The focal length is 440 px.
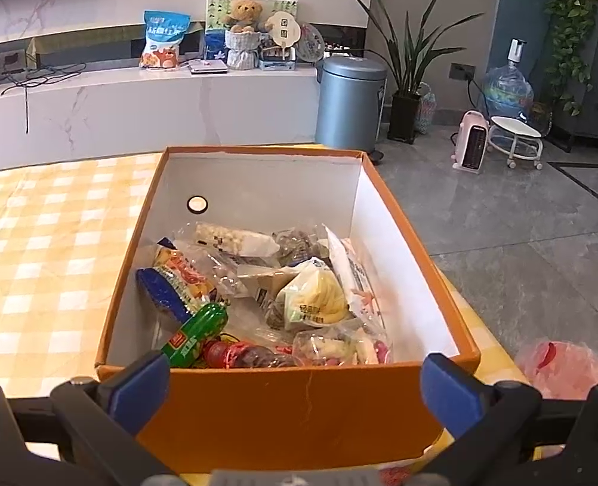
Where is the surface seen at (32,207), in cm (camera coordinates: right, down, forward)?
(-36.8, -5.1, 54.1)

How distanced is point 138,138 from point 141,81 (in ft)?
0.741

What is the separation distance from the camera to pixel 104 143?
159.3 centimetres

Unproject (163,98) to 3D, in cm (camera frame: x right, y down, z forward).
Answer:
(-50.7, -54.7, 157.7)

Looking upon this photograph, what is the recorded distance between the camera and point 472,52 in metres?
2.109

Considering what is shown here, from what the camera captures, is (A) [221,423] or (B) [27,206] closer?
(A) [221,423]

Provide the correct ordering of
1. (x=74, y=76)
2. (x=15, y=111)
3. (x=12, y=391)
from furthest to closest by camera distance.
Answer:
(x=74, y=76) → (x=15, y=111) → (x=12, y=391)

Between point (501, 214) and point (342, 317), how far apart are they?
1.372 m

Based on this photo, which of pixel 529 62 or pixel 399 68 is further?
pixel 529 62

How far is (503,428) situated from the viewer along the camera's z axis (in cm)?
7.3

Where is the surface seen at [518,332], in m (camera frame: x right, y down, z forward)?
(0.557, 0.224, 1.028)

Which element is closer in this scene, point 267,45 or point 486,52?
point 267,45

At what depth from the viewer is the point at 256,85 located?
1654 millimetres

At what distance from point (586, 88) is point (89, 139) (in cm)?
253.1

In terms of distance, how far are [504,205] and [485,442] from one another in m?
1.724

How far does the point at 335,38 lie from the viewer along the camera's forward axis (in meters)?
1.880

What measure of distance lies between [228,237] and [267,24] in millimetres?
1532

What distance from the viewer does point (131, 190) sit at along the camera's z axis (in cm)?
59.5

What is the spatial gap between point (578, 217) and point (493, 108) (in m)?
0.776

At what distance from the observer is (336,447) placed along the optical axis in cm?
28.6

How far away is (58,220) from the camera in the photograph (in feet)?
1.700

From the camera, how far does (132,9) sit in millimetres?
1562

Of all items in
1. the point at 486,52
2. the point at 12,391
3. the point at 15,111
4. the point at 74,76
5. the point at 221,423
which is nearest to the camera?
the point at 221,423
